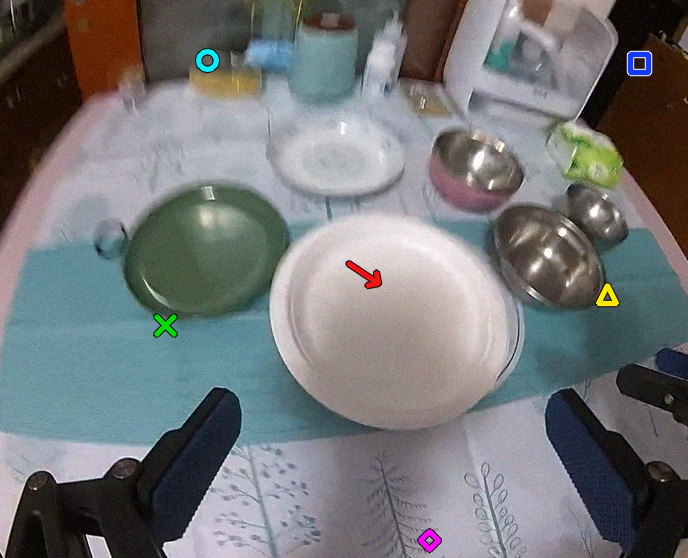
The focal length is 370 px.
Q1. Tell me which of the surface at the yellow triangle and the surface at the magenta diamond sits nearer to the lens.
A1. The surface at the magenta diamond

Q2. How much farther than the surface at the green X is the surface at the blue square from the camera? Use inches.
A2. 39.8 in

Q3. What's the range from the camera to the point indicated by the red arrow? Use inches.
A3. 14.3 in

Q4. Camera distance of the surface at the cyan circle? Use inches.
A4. 21.2 in

